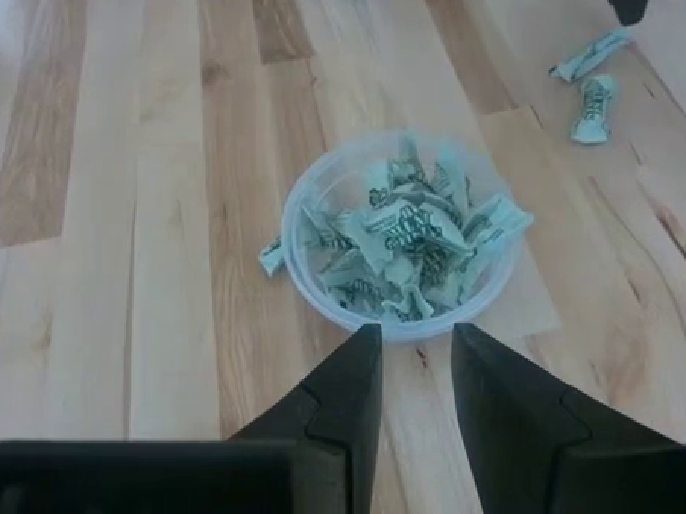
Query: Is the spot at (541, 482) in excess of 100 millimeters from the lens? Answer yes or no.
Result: No
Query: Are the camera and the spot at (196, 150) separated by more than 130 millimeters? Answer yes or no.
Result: Yes
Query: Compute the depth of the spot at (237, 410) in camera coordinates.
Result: 241 millimeters
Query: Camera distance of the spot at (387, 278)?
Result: 210 millimeters
